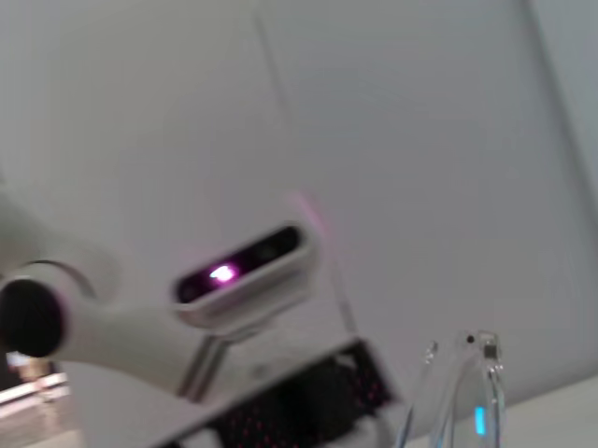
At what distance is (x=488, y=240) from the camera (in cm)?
75.2

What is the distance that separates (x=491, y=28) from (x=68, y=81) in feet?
1.799

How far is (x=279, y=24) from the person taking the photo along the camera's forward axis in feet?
2.398

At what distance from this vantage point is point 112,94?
0.723 m

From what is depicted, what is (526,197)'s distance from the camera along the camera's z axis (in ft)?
2.473

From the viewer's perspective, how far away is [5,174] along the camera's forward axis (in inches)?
28.20

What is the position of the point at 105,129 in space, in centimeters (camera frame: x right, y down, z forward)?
(-25.4, -12.2, 72.2)

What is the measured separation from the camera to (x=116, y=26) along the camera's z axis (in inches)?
28.45

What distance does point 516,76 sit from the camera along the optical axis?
750 millimetres

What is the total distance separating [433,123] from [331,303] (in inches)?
10.71

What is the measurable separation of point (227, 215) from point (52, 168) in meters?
0.226

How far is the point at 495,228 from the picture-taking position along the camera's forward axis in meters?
0.752

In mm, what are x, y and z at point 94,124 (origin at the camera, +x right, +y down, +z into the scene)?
(-266, -128, 722)

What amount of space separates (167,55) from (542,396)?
26.00 inches

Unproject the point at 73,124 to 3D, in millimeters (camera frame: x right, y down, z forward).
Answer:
(-293, -128, 720)

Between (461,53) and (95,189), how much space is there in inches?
19.81

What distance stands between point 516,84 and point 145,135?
19.18 inches

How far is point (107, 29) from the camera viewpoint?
72.2cm
